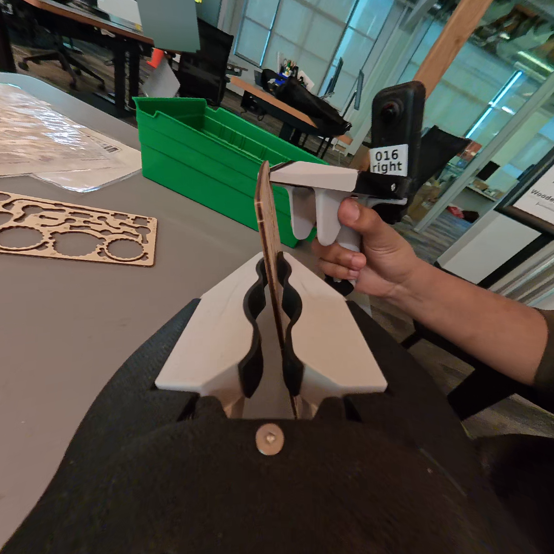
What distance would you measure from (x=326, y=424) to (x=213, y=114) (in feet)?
1.85

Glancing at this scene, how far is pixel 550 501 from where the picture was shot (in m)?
0.21

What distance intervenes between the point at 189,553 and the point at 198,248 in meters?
0.29

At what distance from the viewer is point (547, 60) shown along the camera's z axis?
3.57 m

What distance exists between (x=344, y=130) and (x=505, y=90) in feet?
18.14

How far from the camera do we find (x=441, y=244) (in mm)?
3530

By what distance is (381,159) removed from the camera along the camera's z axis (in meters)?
0.25

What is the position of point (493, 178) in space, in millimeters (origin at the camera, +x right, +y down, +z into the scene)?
(3500, -1596, 3922)

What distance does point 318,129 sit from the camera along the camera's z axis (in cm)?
137.0

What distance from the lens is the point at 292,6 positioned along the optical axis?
4.92 metres

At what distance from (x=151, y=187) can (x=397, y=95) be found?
1.091 feet

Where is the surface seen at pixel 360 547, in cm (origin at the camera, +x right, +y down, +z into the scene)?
(1.3, 4.2, 3.8)

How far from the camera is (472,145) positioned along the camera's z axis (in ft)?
14.54

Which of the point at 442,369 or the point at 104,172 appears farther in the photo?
the point at 442,369

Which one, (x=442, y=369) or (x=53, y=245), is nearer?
(x=53, y=245)

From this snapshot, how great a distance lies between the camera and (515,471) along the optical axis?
24.3 cm

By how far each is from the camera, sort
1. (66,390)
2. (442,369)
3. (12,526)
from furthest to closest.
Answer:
1. (442,369)
2. (66,390)
3. (12,526)
